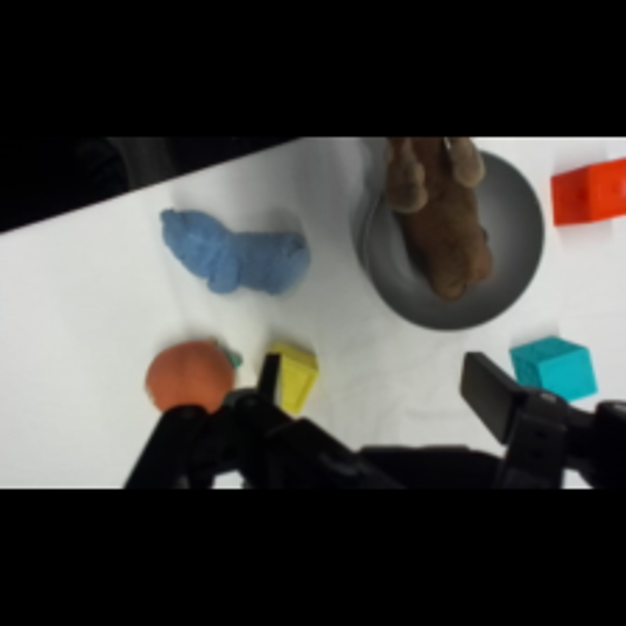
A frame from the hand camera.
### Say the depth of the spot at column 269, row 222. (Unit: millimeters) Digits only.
382

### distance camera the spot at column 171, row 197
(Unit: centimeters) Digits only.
37.5

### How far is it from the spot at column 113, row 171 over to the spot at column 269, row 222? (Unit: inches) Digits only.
47.2

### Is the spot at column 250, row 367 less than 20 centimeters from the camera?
nope

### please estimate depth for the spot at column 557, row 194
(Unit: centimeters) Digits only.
37.2

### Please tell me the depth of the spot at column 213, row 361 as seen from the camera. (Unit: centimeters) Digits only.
36.0

